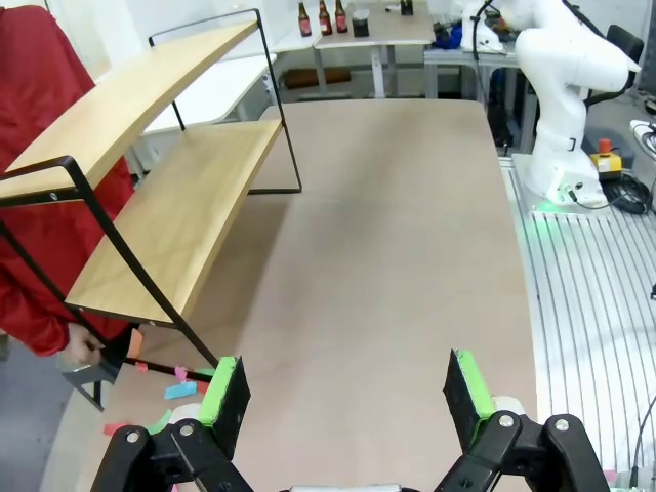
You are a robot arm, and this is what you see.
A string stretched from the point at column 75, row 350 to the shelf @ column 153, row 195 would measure 42.0 centimetres.
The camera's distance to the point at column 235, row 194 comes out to 47.6 centimetres.
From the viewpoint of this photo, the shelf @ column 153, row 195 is 50.7 centimetres away.
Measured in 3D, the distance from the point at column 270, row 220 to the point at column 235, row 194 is 20.2 centimetres.
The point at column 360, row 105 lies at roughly 94.3 centimetres from the camera.
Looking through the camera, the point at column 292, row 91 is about 305.2 centimetres away.
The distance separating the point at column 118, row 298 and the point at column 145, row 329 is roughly 19.3 centimetres.
